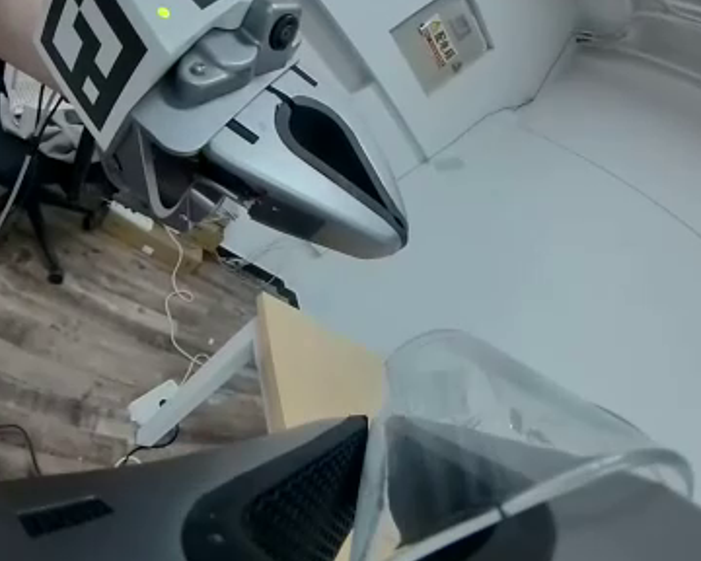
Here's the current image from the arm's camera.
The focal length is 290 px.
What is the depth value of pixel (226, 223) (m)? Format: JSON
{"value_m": 1.57}
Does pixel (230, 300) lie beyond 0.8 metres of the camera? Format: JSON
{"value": true}
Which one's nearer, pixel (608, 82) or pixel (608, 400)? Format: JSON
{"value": "pixel (608, 400)"}
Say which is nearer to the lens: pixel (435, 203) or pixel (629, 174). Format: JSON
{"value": "pixel (629, 174)"}
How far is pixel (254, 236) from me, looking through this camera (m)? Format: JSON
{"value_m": 1.81}
